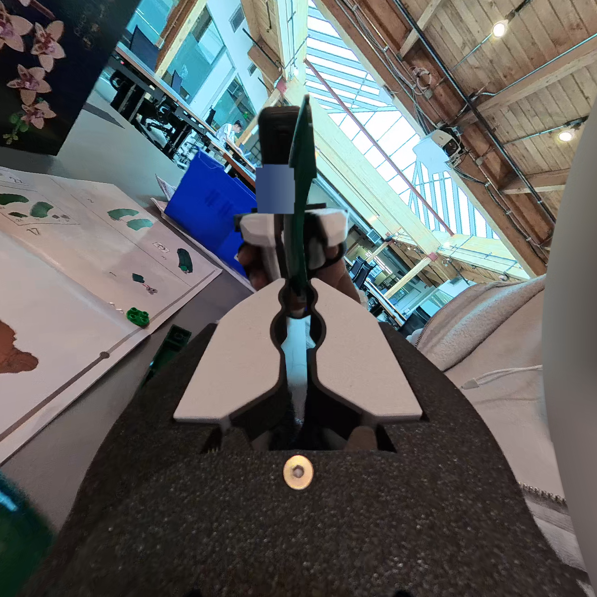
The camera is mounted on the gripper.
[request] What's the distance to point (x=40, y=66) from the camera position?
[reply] 20.3 cm
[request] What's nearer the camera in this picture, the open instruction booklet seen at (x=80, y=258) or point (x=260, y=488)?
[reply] point (x=260, y=488)
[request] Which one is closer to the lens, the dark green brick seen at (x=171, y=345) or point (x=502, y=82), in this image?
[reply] the dark green brick seen at (x=171, y=345)
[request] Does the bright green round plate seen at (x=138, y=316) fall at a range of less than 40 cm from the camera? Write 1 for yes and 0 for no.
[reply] 1
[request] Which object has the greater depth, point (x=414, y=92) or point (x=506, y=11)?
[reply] point (x=414, y=92)
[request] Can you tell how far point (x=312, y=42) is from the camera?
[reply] 489.7 cm
